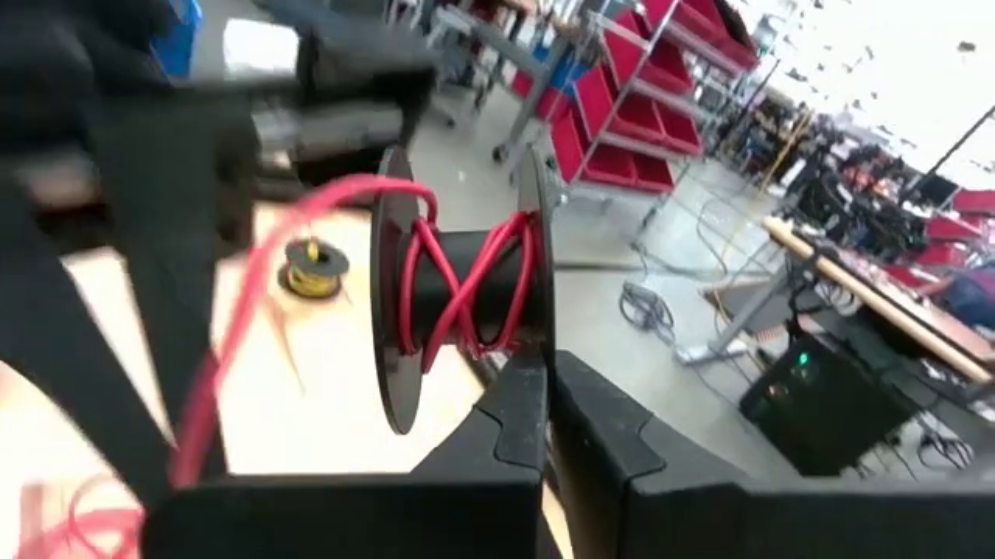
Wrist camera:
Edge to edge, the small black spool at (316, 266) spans 2.2 inches.
